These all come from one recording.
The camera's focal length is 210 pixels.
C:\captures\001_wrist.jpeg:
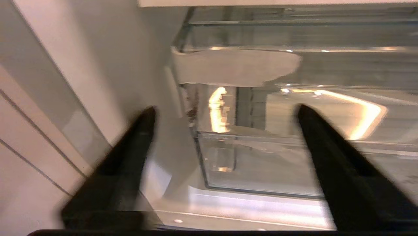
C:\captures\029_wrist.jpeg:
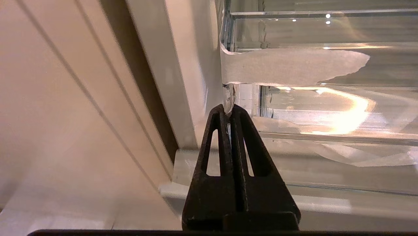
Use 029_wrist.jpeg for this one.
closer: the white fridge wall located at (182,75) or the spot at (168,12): The spot at (168,12)
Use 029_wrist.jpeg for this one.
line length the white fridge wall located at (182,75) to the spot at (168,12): 54 millimetres
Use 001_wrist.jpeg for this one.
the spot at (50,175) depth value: 251 millimetres
